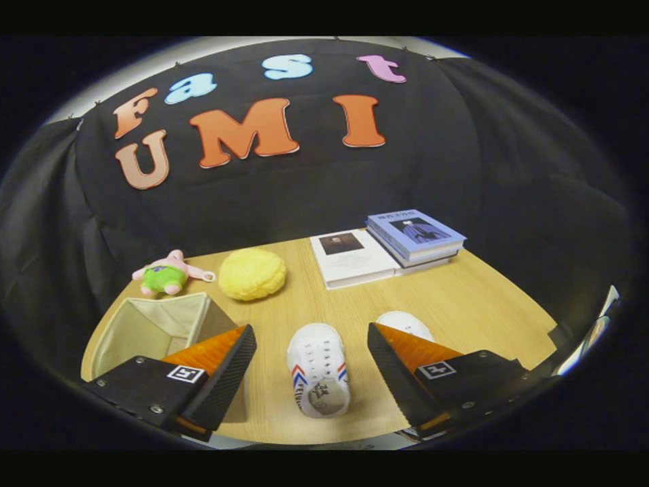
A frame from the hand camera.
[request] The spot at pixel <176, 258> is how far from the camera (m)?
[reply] 0.62
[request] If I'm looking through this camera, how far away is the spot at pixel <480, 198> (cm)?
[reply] 85
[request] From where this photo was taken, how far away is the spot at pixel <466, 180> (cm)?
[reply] 82
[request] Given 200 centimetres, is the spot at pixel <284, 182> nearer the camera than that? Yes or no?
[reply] Yes.
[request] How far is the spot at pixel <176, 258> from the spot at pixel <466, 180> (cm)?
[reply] 123
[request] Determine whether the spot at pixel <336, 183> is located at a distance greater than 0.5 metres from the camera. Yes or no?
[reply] Yes.
